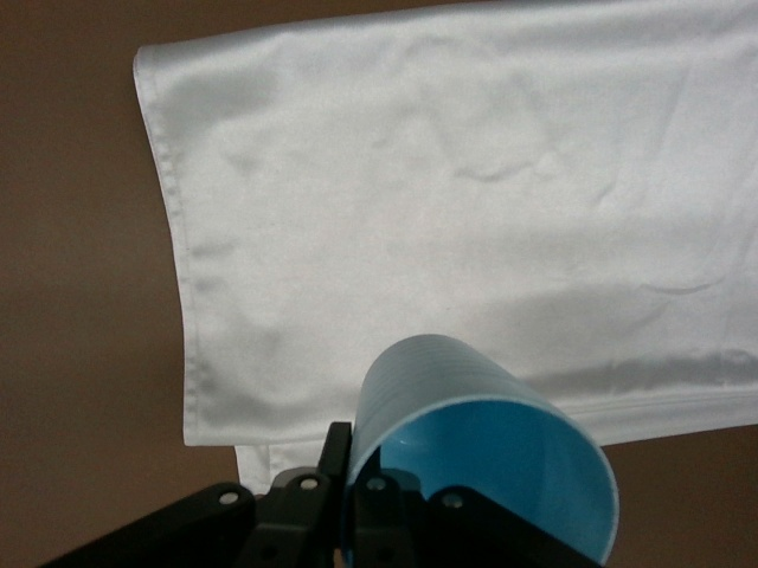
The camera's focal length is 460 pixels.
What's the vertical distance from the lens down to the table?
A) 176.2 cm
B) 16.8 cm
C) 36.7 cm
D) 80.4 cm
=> C)
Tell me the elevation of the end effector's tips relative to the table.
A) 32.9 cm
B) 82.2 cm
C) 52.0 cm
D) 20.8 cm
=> D)
